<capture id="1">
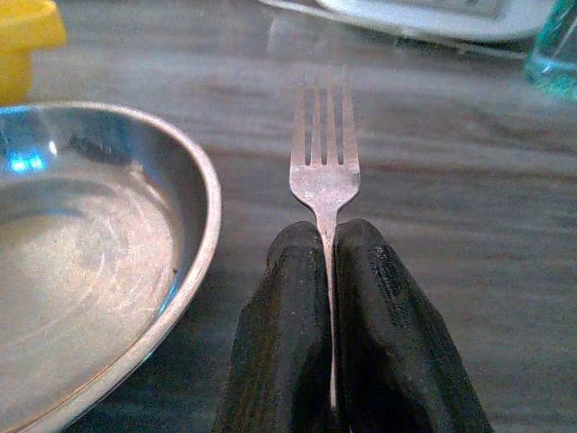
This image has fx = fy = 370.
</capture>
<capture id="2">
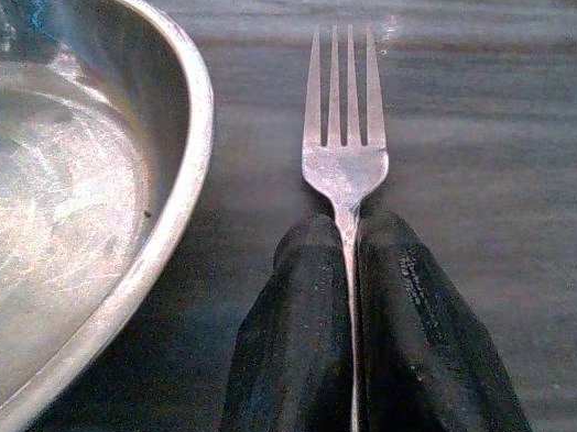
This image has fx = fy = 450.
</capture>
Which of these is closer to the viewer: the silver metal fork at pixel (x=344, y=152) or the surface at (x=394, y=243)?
surface at (x=394, y=243)
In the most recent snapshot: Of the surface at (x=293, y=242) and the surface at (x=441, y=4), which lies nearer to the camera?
surface at (x=293, y=242)
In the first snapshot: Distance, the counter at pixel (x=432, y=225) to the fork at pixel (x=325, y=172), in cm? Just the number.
8.0
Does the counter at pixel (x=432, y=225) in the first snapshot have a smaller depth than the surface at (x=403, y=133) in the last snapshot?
no
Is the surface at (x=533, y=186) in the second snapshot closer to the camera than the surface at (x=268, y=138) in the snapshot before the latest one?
yes
